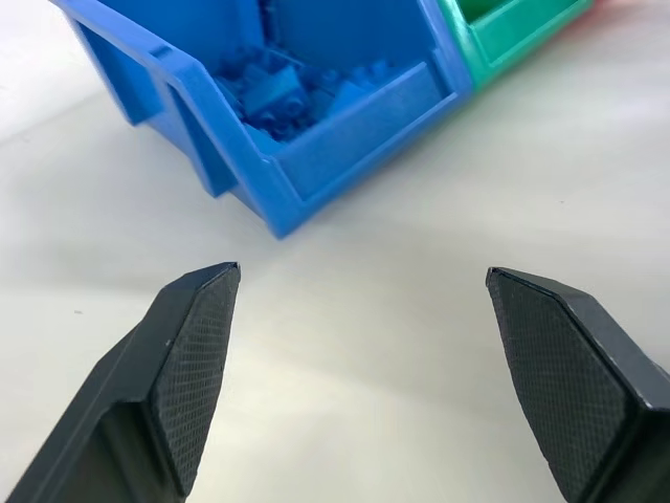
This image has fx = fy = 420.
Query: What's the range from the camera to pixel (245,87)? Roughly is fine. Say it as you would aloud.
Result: nine inches
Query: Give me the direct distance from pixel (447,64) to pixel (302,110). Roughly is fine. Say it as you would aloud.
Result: three inches
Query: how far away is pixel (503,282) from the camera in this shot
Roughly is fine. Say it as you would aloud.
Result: four inches
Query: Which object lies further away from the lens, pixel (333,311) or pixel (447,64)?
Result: pixel (447,64)
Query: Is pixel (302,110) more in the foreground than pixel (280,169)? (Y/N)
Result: N
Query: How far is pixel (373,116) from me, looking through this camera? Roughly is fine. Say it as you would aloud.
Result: seven inches
